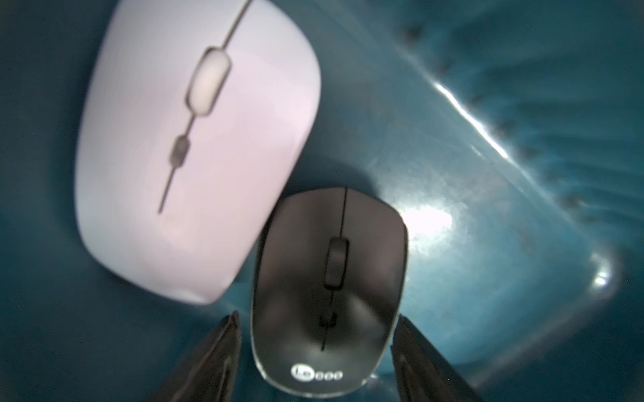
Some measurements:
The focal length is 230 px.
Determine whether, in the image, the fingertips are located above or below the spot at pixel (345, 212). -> below
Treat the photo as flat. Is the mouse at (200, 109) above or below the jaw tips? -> above
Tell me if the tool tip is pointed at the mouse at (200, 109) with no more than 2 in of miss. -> no
